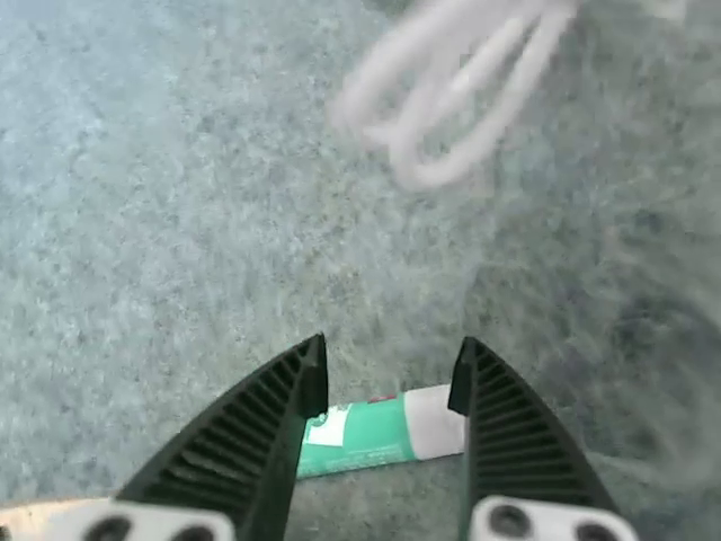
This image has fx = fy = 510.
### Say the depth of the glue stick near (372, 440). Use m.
The depth is 0.15 meters.

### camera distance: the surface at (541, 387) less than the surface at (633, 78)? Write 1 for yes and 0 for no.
1

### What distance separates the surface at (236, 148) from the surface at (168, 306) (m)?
~0.07 meters

